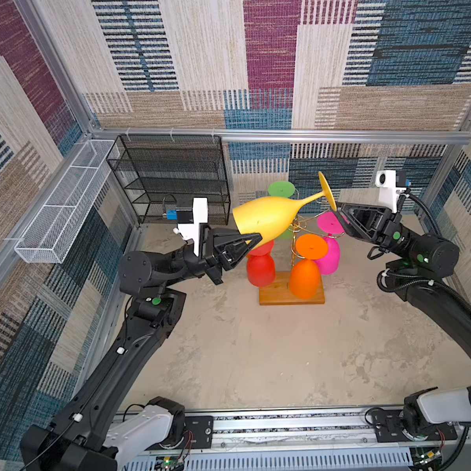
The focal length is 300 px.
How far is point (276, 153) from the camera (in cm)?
105.7
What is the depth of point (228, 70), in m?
0.83
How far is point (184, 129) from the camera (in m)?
0.96
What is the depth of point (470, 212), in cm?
98.0
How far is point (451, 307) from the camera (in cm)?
51.5
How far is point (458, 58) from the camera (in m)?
0.82
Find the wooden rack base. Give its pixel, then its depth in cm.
(278, 292), 99.3 cm
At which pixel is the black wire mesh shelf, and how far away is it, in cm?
(149, 171), 109.9 cm
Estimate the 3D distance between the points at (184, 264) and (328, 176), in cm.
79.0
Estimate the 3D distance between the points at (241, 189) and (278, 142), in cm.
23.8
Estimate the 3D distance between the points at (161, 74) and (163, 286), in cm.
65.8
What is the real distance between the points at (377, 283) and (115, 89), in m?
0.89
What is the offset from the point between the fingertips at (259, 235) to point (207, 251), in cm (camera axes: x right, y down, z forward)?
-8.4, 2.6, -3.2
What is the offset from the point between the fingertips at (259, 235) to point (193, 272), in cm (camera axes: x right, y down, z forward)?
-11.5, 6.5, 0.2
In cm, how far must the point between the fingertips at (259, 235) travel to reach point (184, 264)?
13.8
